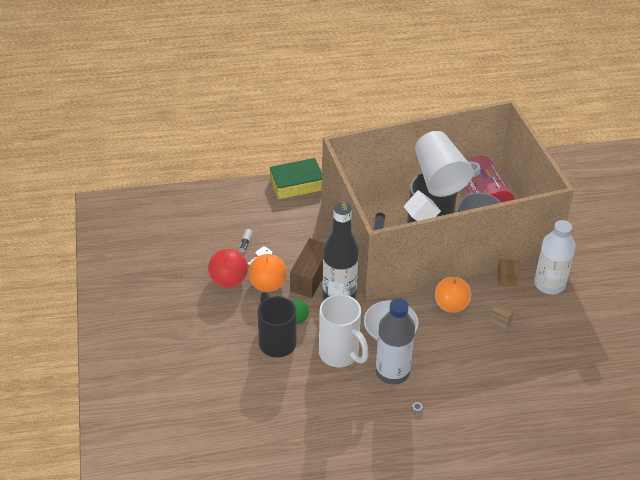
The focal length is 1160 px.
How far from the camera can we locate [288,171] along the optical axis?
2.252 m

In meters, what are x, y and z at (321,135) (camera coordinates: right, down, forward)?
(0.004, -0.303, 3.361)

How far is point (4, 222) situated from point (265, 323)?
1408 millimetres

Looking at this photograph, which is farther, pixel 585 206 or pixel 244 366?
pixel 585 206

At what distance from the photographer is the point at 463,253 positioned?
6.762ft

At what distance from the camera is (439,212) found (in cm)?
206.0

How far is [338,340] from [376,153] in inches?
16.89

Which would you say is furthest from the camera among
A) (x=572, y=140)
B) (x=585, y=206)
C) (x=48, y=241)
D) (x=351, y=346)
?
(x=572, y=140)

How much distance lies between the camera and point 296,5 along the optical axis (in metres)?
3.807

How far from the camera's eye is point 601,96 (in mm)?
3503

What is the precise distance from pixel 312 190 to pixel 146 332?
455 mm

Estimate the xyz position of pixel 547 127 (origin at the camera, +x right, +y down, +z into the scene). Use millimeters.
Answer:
(667, -330, 3400)

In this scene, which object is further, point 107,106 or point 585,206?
point 107,106

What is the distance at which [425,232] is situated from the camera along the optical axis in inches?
78.28

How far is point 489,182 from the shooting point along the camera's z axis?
2.178 meters

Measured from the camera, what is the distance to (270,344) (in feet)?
6.422

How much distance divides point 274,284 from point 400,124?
385 mm

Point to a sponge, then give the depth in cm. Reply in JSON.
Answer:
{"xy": [296, 178], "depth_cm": 223.9}
